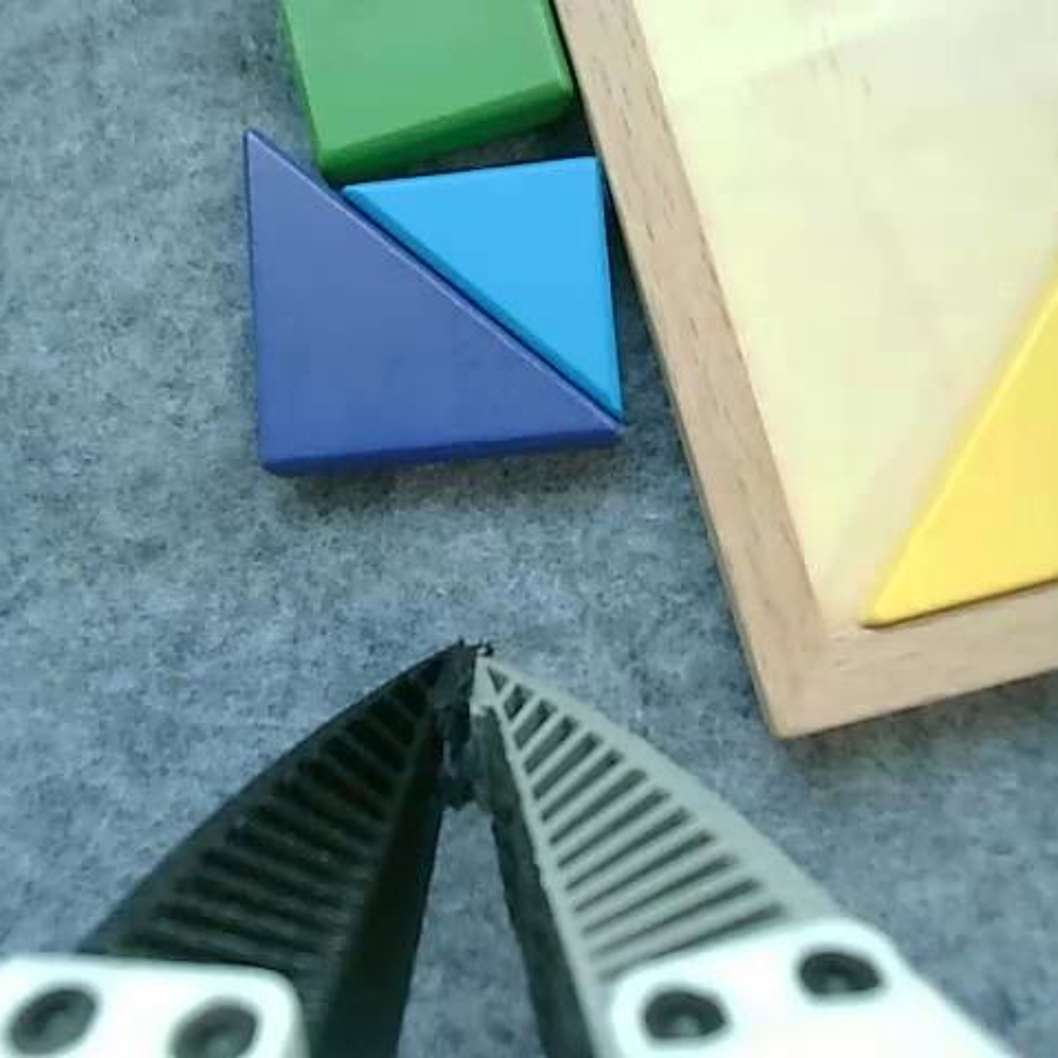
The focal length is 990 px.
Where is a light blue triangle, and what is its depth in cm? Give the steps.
Pixel: (510, 241)
Edge pixels: (480, 307), (596, 165)
Span in the image = sqrt((596 - 480)**2 + (307 - 165)**2) = 183 px
Actual span ~ 2.3 cm
Distance = focal length * actual span / span in the image = 990 * 2.3 / 183 = 12.4 cm
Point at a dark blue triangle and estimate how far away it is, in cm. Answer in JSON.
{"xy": [369, 364], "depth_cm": 12.7}
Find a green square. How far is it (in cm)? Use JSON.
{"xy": [426, 67], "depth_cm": 13.0}
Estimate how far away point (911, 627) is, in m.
0.118
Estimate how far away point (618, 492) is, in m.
0.132
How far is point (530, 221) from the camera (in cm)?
12.6
